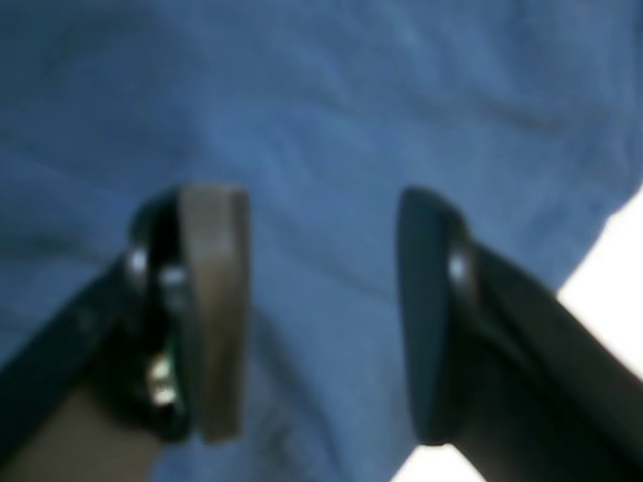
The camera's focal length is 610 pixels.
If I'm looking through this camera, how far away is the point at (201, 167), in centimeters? 15.7 cm
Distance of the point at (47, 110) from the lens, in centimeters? 14.4 cm
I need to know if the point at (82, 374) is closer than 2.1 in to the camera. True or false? false
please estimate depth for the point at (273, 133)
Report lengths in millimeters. 164 mm
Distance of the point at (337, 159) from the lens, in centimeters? 17.2 cm
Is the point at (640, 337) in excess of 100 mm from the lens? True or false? true
